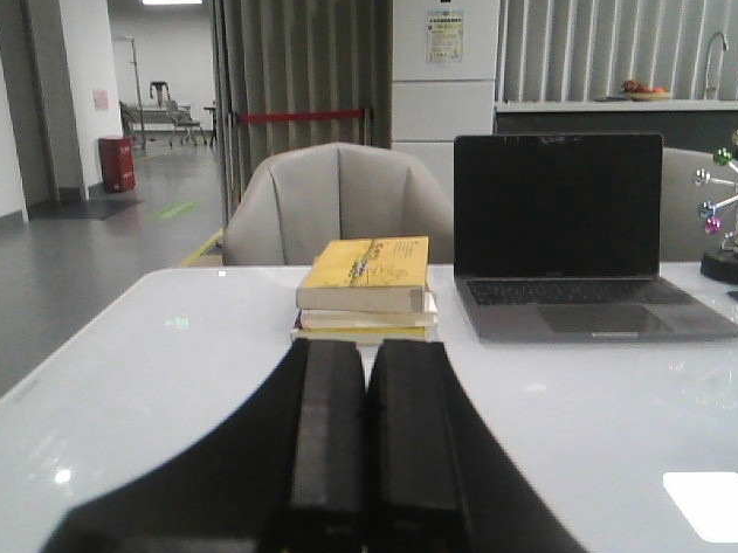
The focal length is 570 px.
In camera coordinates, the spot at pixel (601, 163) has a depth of 826 mm.
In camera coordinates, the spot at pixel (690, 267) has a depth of 924 mm.
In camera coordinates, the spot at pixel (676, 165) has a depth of 1101 mm.
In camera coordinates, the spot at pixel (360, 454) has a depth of 84 mm.
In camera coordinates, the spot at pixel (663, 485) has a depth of 424 mm.
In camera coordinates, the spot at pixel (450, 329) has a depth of 696 mm.
